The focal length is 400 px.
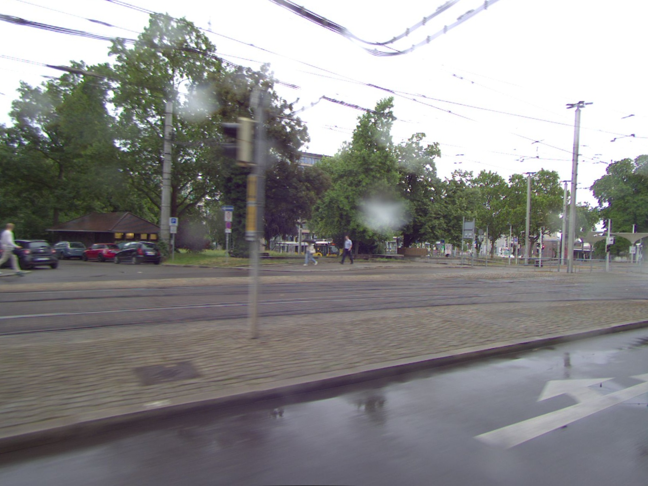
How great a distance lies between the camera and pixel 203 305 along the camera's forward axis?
751 centimetres

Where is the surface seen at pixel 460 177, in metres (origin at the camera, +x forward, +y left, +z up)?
(50.54, -17.01, 7.82)

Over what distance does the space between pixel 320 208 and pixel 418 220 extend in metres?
14.8

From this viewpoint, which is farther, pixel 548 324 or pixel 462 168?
pixel 462 168

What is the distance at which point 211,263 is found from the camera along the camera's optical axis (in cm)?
2322

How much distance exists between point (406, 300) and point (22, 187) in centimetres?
4659

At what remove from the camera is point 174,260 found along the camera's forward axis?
2391 cm

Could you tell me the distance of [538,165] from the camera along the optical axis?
65.3m

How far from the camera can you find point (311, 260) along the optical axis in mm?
25763

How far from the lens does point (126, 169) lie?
32.7 m

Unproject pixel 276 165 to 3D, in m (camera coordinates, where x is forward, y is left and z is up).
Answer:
(27.14, 3.22, 5.06)

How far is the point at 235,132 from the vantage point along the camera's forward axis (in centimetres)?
535

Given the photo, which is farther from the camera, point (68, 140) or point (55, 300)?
point (68, 140)

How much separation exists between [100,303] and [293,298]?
12.4 ft

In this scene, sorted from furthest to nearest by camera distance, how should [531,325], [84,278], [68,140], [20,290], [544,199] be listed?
[544,199] → [68,140] → [84,278] → [20,290] → [531,325]

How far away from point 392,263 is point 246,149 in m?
22.9

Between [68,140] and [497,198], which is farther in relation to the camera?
[497,198]

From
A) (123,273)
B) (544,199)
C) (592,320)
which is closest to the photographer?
(592,320)

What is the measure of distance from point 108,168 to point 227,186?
1182cm

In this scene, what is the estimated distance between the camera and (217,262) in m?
23.4

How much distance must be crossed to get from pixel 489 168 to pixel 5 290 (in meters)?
76.3

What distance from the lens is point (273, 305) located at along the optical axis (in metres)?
7.85

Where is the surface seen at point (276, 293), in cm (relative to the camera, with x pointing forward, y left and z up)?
(966, 117, -117)
